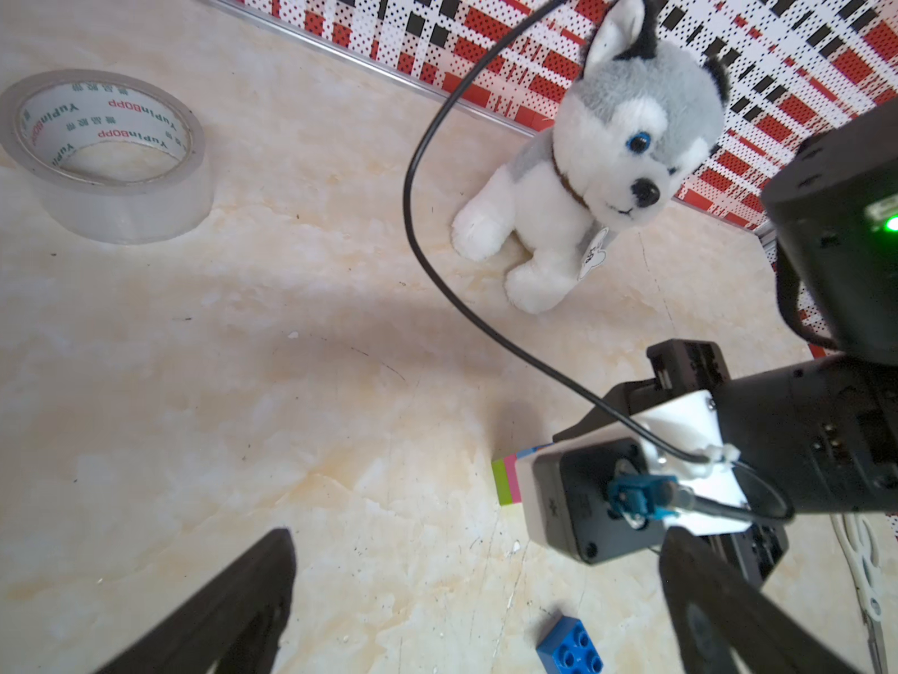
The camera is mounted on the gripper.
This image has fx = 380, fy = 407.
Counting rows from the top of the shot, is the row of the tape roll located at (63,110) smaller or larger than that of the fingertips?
smaller
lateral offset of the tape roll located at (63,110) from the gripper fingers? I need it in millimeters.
left by 261 millimeters
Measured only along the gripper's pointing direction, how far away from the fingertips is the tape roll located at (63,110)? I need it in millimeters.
210 millimeters
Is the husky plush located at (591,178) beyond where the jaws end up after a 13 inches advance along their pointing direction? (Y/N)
N
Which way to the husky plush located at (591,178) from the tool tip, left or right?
right
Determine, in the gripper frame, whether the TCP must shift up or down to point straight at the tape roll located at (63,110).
up
